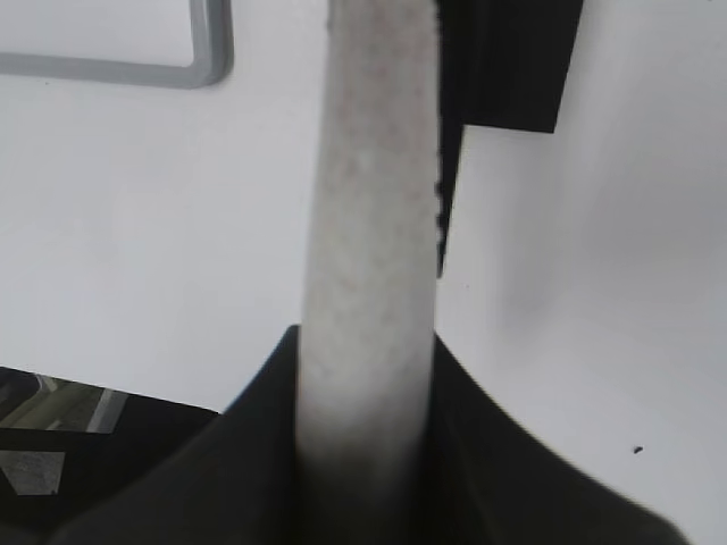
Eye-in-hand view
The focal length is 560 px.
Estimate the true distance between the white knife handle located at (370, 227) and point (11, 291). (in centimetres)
about 26.8 centimetres
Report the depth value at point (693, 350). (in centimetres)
about 22.0 centimetres
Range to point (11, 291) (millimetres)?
about 277 millimetres
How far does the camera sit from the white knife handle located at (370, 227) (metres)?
about 0.076 metres
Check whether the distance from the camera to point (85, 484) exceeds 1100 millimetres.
no
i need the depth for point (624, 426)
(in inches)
about 9.6 inches
